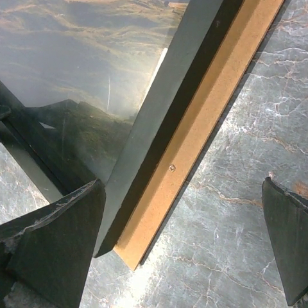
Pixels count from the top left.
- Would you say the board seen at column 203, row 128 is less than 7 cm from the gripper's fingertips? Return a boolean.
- true
